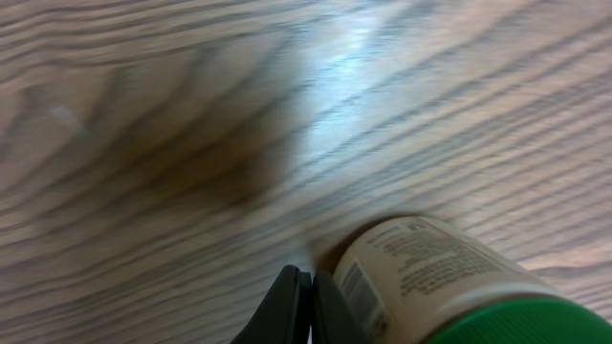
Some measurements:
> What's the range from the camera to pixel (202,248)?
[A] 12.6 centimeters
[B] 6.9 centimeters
A
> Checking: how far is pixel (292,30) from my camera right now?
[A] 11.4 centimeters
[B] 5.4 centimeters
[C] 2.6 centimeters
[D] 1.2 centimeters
A
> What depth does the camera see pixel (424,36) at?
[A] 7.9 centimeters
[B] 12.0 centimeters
B
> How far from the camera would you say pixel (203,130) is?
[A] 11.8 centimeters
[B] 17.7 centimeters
A
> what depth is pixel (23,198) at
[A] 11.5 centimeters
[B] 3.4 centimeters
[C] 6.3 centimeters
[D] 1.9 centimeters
A
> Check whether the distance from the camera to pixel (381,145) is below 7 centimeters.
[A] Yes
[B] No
B
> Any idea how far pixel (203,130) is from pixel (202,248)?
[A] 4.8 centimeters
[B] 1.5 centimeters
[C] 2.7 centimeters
A
